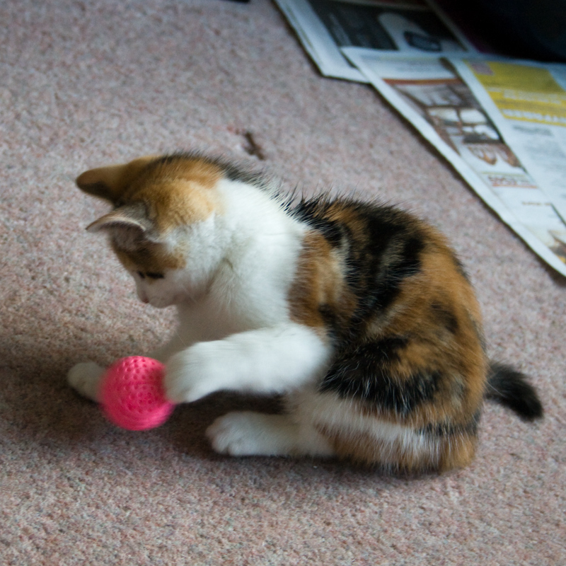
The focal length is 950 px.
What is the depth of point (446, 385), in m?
0.53
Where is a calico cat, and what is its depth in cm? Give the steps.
Location: (305, 316)
Opposite edges: (79, 185), (532, 419)
Apparent size = sqrt((532 - 79)**2 + (419 - 185)**2) = 510 px
True size ~ 29.2 cm
Distance from the camera = focal length * true size / apparent size = 950 * 29.2 / 510 = 54.4 cm
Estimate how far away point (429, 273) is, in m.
0.55
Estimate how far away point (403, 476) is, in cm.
57.3
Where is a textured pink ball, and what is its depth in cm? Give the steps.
Location: (135, 393)
Opposite edges: (124, 358), (146, 429)
Apparent size = sqrt((146 - 124)**2 + (429 - 358)**2) = 74 px
True size ~ 4.0 cm
Distance from the camera = focal length * true size / apparent size = 950 * 4.0 / 74 = 51.4 cm
